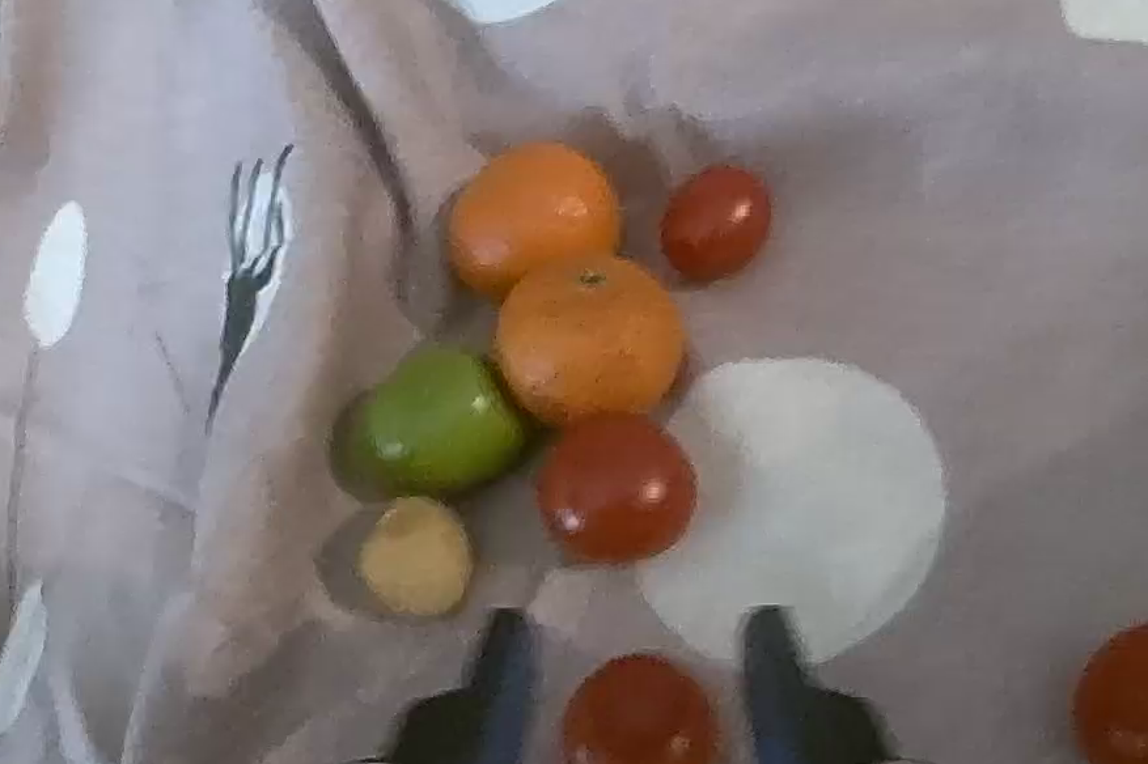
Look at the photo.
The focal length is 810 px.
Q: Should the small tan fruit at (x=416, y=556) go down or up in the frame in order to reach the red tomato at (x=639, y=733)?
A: down
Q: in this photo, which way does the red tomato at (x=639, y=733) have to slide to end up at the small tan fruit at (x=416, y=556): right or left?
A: left
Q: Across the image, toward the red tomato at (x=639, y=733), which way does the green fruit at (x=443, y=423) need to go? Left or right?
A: right
